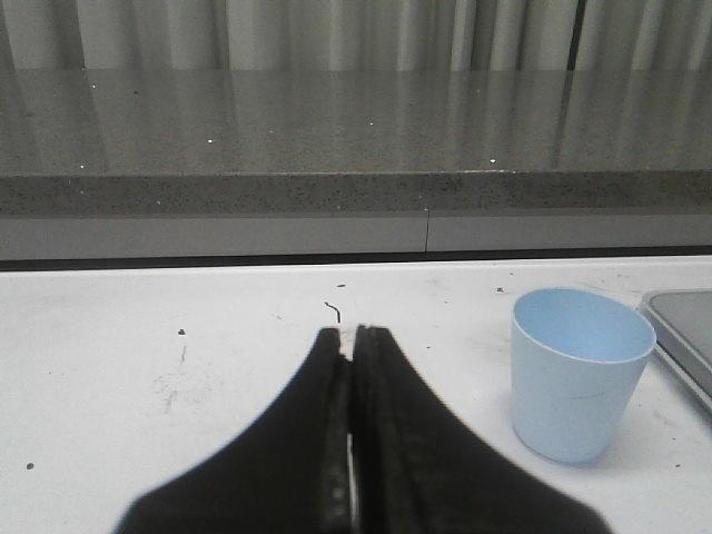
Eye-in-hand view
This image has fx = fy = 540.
Query: At what distance from the camera does the cup @ column 579, row 373 appear? In cm, please. Answer in a sentence.
Result: The z-distance from the camera to the cup @ column 579, row 373 is 28.3 centimeters.
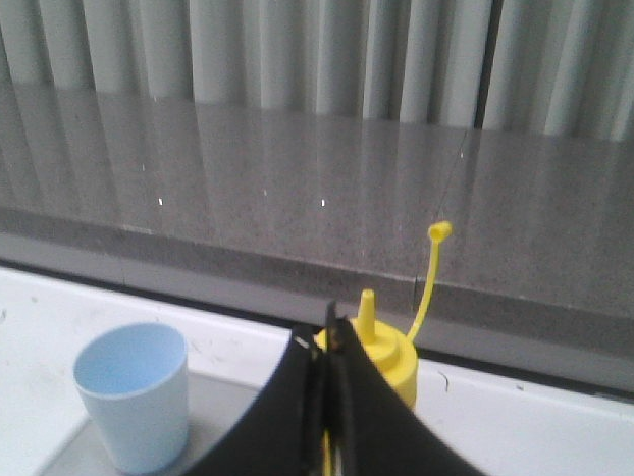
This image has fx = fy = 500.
Query: At what distance from the camera does the cup @ column 135, row 394 appear? In cm, please. Answer in a sentence.
Result: The z-distance from the camera to the cup @ column 135, row 394 is 31.1 centimeters.
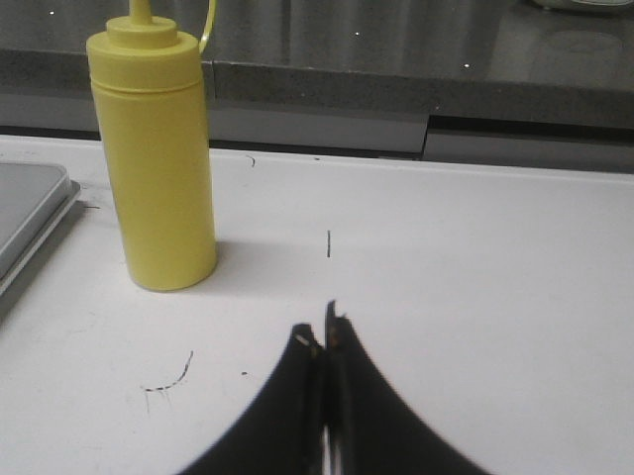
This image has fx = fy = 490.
Query: At what distance from the camera does the surface at column 299, row 77 appear? In cm, please. Answer in a sentence.
Result: The z-distance from the camera to the surface at column 299, row 77 is 48.9 centimeters.
